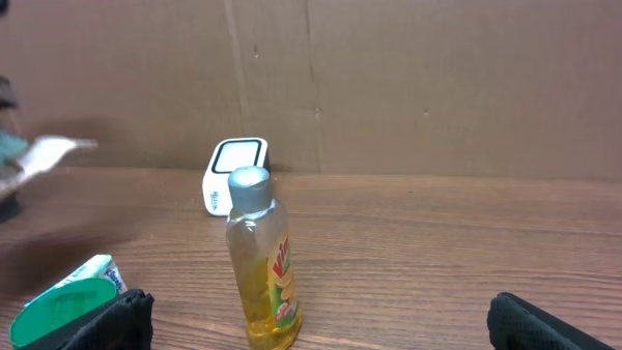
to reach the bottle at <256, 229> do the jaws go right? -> No.
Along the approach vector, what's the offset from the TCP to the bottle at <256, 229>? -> Ignoring sideways offset, the bottle at <256, 229> is ahead of the fingertips along the approach axis by 141 mm.
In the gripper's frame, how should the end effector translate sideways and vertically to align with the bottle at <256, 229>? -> The alignment correction needed for the bottle at <256, 229> in gripper coordinates is 54 mm to the left and 62 mm down.
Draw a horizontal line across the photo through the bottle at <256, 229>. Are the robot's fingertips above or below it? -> In the photo, the robot's fingertips are below the bottle at <256, 229>.
